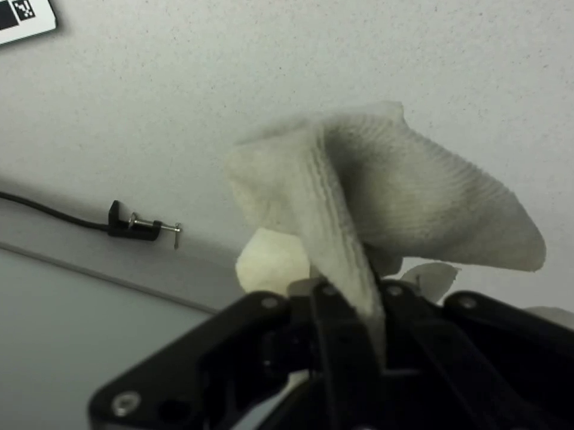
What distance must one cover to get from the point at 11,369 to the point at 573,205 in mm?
776

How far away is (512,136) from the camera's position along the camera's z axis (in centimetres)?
59.4

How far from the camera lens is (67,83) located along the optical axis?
59.4 cm

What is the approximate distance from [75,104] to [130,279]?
0.279 meters

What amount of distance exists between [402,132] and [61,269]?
0.659m

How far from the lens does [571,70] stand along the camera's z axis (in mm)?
542

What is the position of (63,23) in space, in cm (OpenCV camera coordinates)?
(-29.0, -24.9, 54.9)

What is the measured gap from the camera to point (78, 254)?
684 millimetres

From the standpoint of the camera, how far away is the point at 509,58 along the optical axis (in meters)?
0.541

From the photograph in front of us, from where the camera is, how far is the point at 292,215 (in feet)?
0.467

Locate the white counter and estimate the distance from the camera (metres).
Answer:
(156, 89), 0.591 metres

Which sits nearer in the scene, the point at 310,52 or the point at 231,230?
the point at 310,52

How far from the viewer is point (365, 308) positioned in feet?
0.404

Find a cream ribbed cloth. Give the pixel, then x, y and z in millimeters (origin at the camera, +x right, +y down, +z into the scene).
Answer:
(431, 191), at (44, -7, 138)

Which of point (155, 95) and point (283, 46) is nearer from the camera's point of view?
point (283, 46)

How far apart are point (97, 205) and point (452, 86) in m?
0.558

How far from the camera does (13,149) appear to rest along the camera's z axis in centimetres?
65.7

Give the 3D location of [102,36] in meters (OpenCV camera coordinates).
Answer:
(-0.241, -0.234, 0.556)
